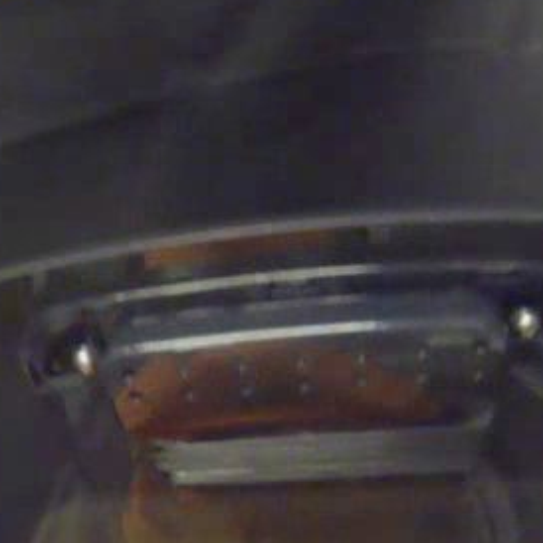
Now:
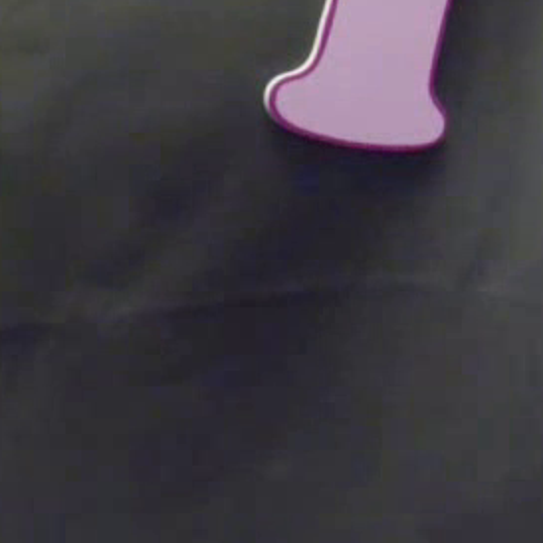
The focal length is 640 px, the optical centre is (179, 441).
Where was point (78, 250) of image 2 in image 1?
[178, 43]
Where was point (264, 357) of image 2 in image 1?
[349, 109]
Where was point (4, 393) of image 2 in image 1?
[142, 162]
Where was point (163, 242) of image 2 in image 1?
[245, 28]
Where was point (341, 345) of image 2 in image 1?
[411, 95]
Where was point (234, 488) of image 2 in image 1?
[349, 224]
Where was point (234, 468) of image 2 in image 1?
[345, 206]
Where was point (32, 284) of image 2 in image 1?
[148, 73]
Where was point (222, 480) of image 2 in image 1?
[337, 218]
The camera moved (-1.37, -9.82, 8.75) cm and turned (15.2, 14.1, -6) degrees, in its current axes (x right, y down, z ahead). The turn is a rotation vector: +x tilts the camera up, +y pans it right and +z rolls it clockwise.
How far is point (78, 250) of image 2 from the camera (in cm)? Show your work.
Match in image 1: (178, 43)
Lens distortion: too large to triangulate
Estimated depth ≈ 35.7 cm
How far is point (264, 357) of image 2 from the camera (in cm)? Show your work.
Match in image 1: (349, 109)
Lens distortion: too large to triangulate
Estimated depth ≈ 40.8 cm
